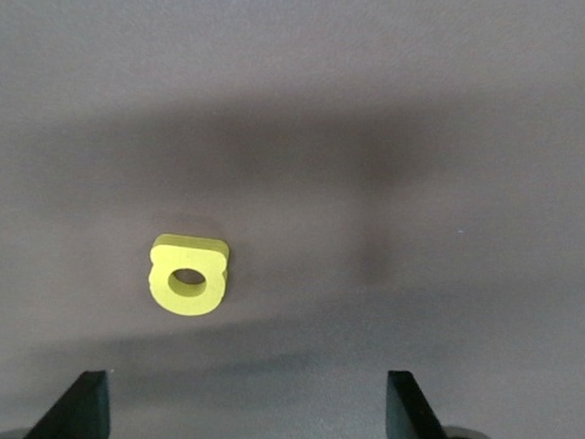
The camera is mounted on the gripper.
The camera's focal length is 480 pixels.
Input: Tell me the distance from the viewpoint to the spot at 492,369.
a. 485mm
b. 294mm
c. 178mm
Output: c
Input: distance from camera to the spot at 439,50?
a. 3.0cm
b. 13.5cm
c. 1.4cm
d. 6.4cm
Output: b
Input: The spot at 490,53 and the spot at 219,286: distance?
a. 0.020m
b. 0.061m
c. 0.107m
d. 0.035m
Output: c
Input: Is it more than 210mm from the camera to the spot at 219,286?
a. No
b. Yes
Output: a
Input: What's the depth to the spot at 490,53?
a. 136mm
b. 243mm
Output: a
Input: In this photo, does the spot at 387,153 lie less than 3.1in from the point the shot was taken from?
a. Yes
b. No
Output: b
